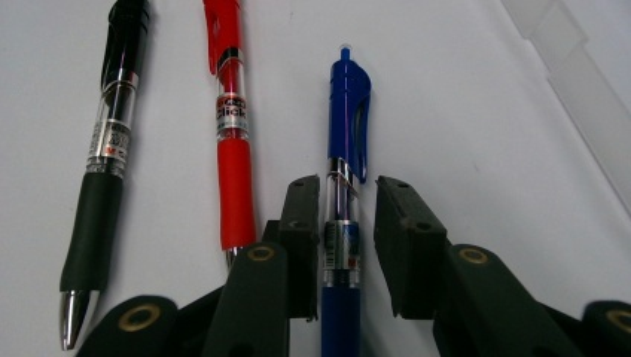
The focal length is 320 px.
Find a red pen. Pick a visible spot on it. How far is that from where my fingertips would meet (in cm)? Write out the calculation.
Where the fingertips would meet: pixel (340, 197), depth ≈ 11.2 cm
Red pen: pixel (231, 97), depth ≈ 12.2 cm
Ahead = object depth - fingertip depth = 12.2 - 11.2 = 1.0 cm
Right of the fingertips ≈ -4.0 cm
Down from the fingertips ≈ -3.7 cm
Straight-line distance = √(ahead² + right² + down²) = √(1.0² + (-4.0)² + (-3.7)²) = 5.5 cm
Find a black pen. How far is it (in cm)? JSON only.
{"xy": [87, 268], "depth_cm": 10.0}
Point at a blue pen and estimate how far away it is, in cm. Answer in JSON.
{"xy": [348, 100], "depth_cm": 12.3}
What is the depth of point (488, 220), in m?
0.115
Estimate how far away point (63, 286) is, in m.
0.098
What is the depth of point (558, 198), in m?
0.118
